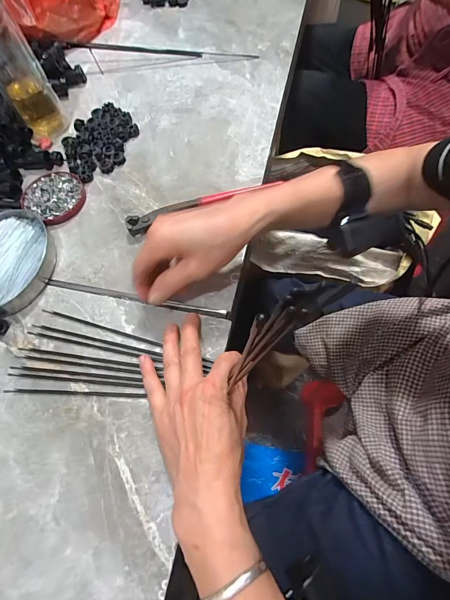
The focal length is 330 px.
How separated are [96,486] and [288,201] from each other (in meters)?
0.316

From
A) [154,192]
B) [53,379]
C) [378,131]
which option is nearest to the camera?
[53,379]

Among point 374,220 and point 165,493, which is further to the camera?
point 374,220

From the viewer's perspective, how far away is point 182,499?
25.8 centimetres

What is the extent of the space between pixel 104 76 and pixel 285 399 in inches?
35.81

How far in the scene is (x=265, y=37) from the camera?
1.859 feet

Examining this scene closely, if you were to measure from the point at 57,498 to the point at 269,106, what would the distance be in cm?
54.9

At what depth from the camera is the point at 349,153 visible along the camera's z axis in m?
0.615

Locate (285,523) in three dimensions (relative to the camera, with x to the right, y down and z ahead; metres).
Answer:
(0.085, 0.316, 0.472)

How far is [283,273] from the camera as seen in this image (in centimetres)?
69.8

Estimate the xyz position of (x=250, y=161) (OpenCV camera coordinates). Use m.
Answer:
(0.035, -0.188, 0.456)

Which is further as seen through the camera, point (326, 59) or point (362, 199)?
point (326, 59)

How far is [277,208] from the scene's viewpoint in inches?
12.13

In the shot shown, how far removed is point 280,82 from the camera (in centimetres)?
51.2

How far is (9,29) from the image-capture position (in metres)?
0.402

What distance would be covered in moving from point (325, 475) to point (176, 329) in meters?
0.341

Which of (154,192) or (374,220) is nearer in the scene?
(374,220)

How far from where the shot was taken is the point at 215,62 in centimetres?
54.8

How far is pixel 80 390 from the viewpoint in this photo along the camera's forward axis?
343 millimetres

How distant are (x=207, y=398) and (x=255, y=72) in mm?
510

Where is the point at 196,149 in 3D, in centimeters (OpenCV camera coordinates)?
(-4.1, -21.3, 47.4)

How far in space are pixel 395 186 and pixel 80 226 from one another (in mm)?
377

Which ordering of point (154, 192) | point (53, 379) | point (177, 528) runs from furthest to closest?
1. point (154, 192)
2. point (53, 379)
3. point (177, 528)
